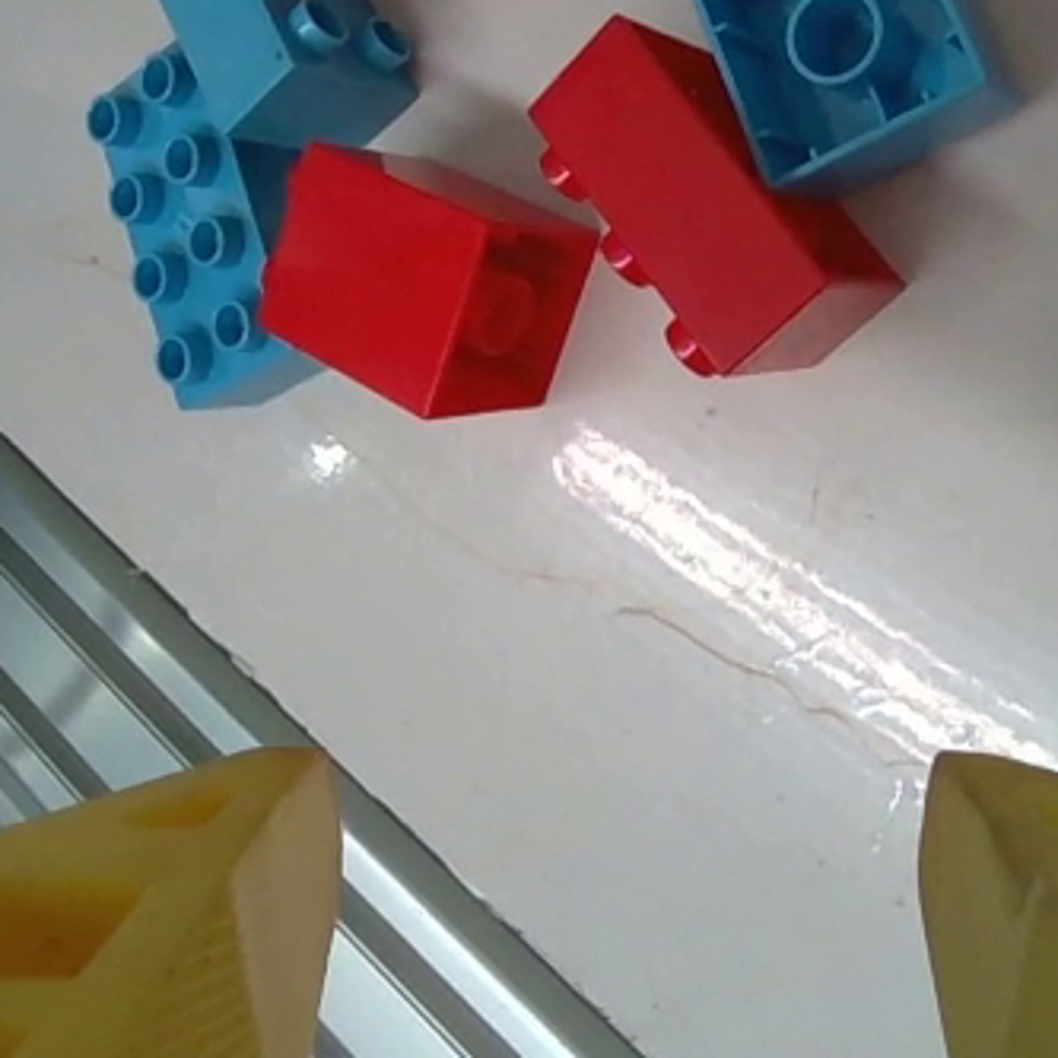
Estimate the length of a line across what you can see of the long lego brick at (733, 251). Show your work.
True size: about 5.4 cm
Edge pixels: (571, 63), (824, 357)
Apparent size = sqrt((824 - 571)^2 + (357 - 63)^2) = 388 px
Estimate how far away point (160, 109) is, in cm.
23.0
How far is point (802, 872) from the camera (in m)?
0.19
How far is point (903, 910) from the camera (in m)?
0.18
